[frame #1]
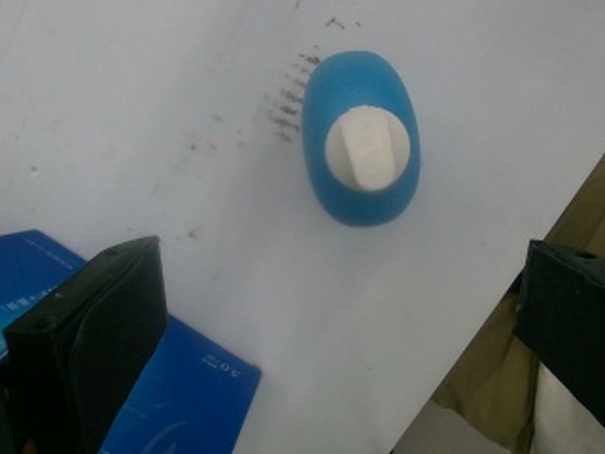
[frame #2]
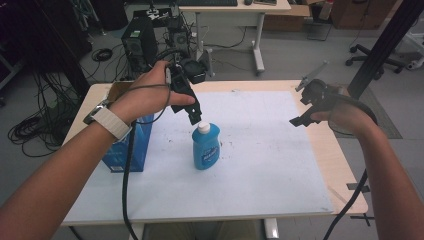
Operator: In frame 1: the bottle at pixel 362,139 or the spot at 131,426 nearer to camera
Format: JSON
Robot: {"value": "bottle at pixel 362,139"}
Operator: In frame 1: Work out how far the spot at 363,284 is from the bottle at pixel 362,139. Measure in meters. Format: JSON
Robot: {"value_m": 0.225}
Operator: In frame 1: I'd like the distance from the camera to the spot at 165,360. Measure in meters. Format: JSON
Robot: {"value_m": 0.310}
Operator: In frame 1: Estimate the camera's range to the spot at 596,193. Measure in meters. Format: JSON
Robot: {"value_m": 0.453}
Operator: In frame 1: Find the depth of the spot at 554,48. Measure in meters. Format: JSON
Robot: {"value_m": 0.325}
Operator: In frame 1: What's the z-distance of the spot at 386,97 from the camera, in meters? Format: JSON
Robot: {"value_m": 0.170}
